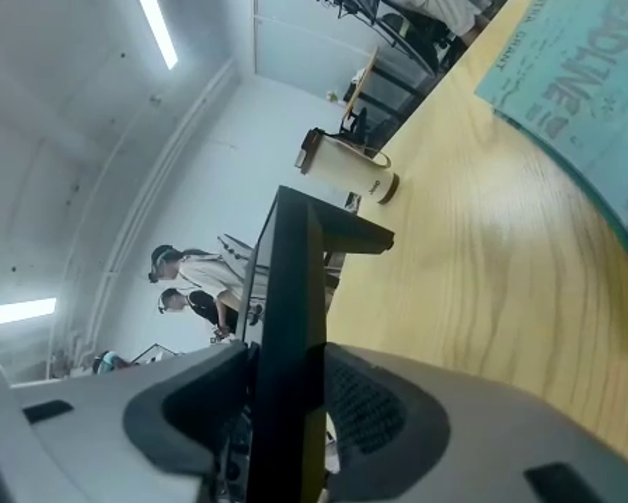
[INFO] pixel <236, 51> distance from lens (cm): 241.9
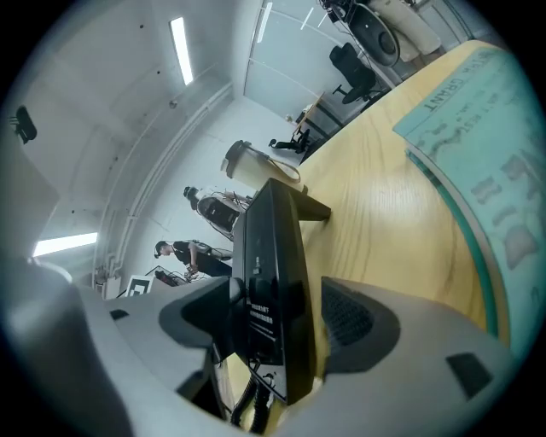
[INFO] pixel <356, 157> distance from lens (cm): 18.2
